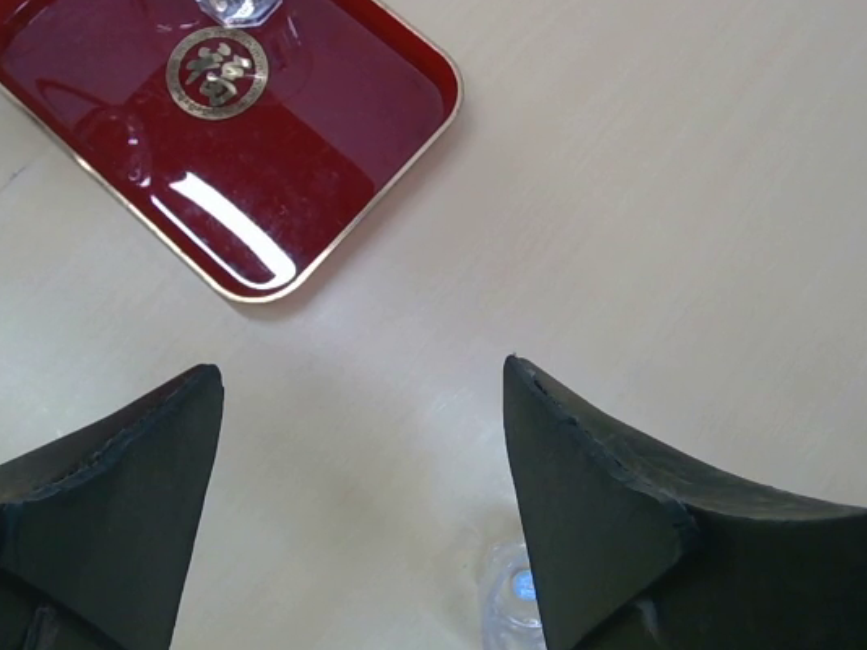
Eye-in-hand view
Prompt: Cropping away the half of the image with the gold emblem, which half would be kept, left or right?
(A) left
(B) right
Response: B

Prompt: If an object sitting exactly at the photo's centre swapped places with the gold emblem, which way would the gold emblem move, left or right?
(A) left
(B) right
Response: B

